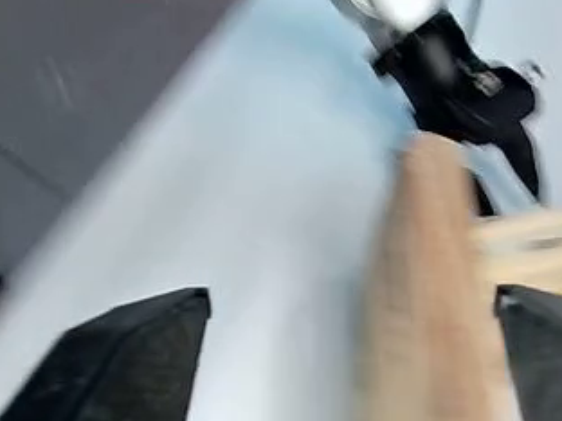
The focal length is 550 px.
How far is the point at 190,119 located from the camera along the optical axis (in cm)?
38.2

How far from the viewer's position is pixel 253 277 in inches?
12.34

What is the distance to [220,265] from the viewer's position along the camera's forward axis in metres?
0.32

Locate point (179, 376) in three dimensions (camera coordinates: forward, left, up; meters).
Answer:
(0.091, 0.016, -0.027)

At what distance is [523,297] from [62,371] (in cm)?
6.8

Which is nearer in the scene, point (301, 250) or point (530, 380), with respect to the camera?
point (530, 380)

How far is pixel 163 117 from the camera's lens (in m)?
0.38

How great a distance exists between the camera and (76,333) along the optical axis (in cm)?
7.7

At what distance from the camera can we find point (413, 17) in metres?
0.31

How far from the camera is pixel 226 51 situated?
423 mm

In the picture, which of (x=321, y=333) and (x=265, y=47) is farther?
(x=265, y=47)

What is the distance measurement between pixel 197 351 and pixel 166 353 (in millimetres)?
13

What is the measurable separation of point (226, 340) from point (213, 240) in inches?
2.52

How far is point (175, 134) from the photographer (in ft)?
1.23

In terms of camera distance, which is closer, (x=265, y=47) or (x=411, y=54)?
(x=411, y=54)

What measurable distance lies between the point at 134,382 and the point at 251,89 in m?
0.34

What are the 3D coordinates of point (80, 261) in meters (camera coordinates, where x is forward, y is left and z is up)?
(0.318, 0.107, -0.029)

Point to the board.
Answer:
(427, 402)
